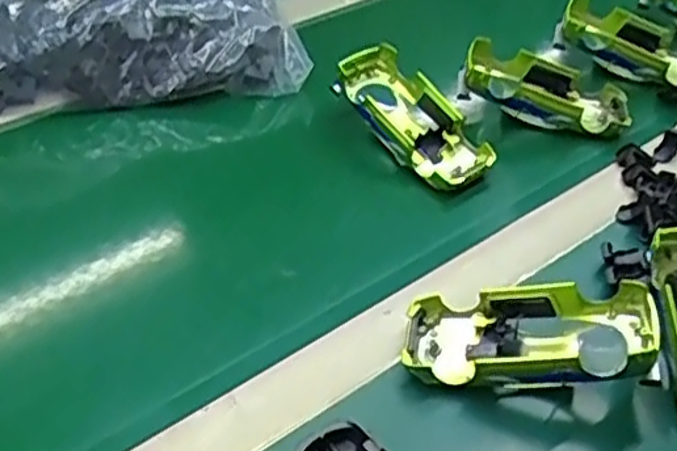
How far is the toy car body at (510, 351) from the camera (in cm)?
43.8
